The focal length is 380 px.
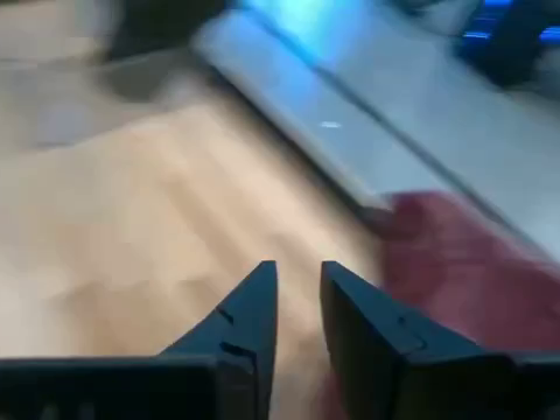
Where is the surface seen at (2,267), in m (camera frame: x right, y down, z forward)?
(-0.231, 0.048, 0.304)

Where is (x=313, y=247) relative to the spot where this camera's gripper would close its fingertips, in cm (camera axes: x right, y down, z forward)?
(2.6, 1.9, 27.0)

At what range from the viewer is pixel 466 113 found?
222.5 cm

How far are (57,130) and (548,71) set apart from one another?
125.94 inches

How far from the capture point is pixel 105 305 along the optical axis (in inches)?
11.93

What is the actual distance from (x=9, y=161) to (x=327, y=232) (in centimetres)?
32.9

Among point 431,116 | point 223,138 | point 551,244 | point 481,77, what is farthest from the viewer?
point 481,77

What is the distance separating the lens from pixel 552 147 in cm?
218.0

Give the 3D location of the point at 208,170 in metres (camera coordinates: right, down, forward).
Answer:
(-0.079, -0.043, 0.414)

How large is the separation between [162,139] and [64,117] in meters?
0.113

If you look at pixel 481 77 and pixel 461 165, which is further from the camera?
pixel 481 77

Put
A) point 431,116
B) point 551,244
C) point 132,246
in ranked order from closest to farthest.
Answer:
point 132,246 → point 551,244 → point 431,116

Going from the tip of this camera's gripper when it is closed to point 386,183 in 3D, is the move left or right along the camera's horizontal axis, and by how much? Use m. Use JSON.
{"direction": "right", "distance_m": 0.454}

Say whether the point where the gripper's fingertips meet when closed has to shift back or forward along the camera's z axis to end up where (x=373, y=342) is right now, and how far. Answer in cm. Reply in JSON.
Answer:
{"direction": "back", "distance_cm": 4.0}

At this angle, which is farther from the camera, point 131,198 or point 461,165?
point 461,165

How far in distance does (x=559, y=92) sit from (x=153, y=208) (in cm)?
310.7

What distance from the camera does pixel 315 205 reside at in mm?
414

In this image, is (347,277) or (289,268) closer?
(347,277)

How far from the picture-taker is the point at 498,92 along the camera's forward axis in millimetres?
2454

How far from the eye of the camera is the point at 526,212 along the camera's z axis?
1.803 m

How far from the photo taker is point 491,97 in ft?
7.855

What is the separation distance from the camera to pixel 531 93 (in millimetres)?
2525

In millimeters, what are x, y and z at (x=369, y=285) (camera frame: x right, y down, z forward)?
(21, 17, 88)

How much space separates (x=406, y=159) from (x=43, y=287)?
172.9 cm

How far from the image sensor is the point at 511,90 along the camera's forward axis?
8.241ft

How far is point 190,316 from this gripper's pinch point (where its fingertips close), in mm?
229

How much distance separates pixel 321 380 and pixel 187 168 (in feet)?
0.821
